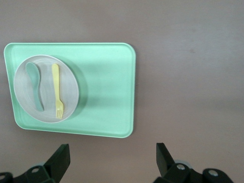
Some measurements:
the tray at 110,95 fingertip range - 10.1 inches
